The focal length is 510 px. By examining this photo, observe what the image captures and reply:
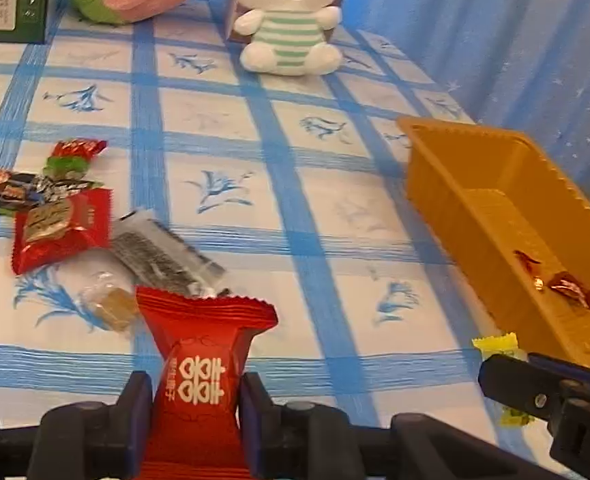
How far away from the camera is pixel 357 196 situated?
1.488ft

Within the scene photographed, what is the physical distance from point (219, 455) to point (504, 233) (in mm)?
449

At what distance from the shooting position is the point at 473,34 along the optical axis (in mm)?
855

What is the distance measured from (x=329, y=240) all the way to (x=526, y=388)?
0.236 metres

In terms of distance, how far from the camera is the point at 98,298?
0.944 feet

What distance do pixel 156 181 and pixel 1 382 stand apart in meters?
0.202

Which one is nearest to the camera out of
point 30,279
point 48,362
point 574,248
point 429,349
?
point 48,362

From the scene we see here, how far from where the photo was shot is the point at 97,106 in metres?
0.427

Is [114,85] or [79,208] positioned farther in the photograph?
[114,85]

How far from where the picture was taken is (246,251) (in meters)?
0.359

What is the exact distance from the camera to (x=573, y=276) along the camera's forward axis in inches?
18.93

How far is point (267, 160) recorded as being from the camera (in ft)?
1.464

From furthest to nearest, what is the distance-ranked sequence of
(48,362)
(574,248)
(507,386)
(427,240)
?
(574,248)
(427,240)
(48,362)
(507,386)

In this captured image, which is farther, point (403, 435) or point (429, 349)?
point (429, 349)

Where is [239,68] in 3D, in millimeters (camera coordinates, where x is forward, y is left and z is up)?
(567, 60, 199)

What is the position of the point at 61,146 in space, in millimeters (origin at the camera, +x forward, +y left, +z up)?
(360, 178, 74)

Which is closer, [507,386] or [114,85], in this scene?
[507,386]

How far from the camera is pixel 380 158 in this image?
1.684 ft

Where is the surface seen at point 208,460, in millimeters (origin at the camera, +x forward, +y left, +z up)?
(122, 21, -57)

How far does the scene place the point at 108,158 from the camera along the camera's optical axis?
0.384 m

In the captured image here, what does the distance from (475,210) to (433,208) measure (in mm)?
64

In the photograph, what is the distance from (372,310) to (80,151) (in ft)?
0.809

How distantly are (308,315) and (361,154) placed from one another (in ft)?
0.738
